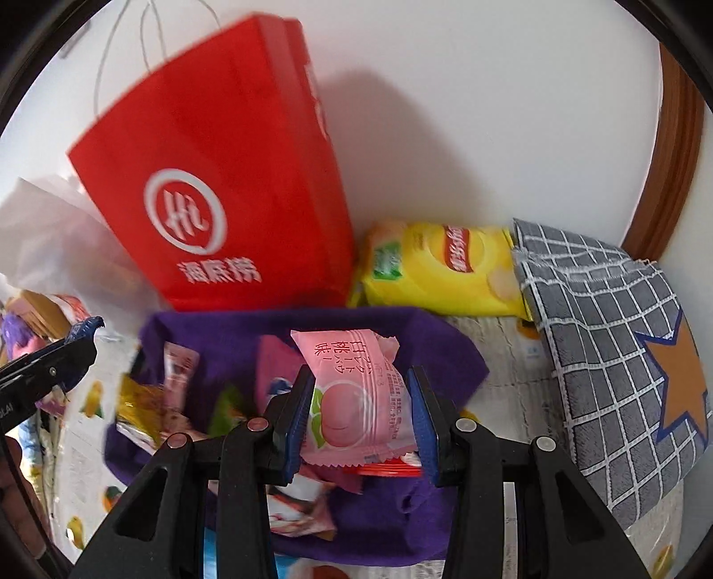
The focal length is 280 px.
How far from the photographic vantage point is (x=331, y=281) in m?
0.23

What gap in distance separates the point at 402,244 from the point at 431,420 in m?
0.21

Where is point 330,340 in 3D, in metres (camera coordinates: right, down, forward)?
(-0.013, 0.015, 0.112)

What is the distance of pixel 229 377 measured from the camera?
9.79 inches

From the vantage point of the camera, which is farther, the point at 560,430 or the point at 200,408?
the point at 200,408

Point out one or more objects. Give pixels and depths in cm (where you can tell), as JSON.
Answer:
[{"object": "pink peach packet", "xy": [357, 397], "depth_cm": 9.7}, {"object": "yellow chip bag", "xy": [446, 267], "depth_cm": 25.2}, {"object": "grey checked cloth", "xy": [615, 339]}]

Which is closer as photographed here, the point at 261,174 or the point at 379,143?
the point at 261,174

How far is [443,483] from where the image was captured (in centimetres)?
6.3

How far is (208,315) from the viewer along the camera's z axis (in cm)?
26.3

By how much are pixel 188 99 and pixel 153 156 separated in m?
0.06

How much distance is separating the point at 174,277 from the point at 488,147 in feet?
1.19

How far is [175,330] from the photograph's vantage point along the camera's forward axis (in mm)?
279

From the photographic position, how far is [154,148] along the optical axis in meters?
0.13

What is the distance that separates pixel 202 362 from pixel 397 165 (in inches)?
11.90

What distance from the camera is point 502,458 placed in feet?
0.21

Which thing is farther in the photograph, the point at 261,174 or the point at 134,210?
the point at 134,210

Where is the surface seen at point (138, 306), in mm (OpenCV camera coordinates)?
(-289, 4, 268)

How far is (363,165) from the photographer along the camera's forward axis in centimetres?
26.6
